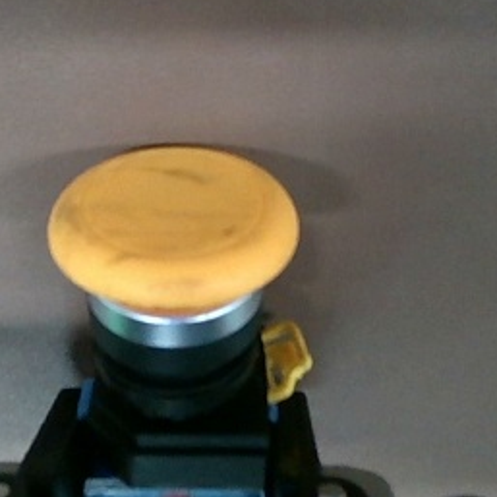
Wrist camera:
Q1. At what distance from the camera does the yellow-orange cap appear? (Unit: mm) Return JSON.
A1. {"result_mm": 112}

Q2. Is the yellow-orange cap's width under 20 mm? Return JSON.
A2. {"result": false}

